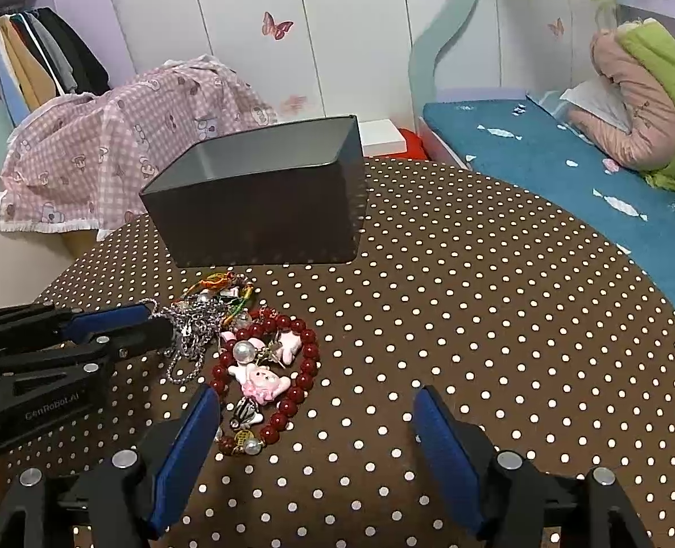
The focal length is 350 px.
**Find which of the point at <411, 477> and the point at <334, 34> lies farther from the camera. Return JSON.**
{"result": "point at <334, 34>"}

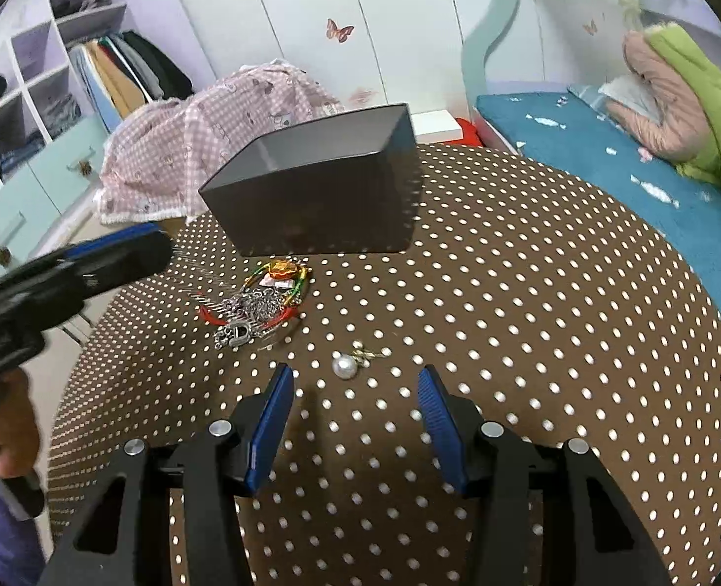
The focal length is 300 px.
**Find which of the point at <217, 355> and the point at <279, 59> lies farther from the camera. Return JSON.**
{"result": "point at <279, 59>"}

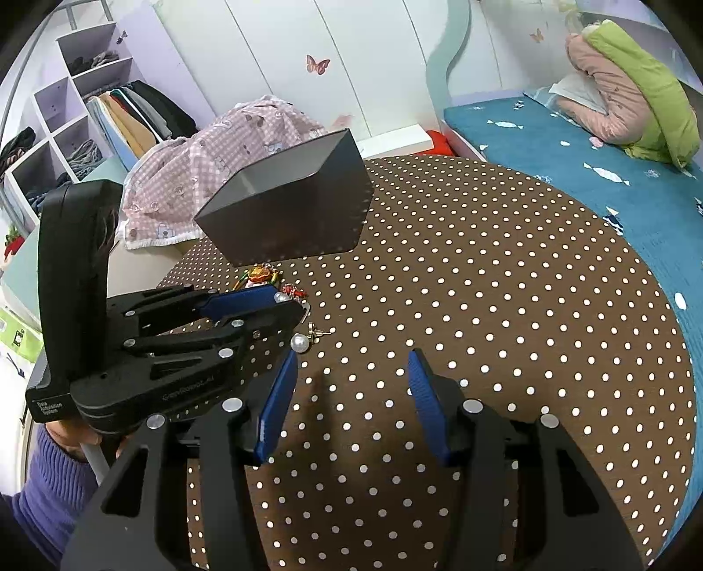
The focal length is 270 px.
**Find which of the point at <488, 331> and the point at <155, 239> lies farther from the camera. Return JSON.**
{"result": "point at <155, 239>"}

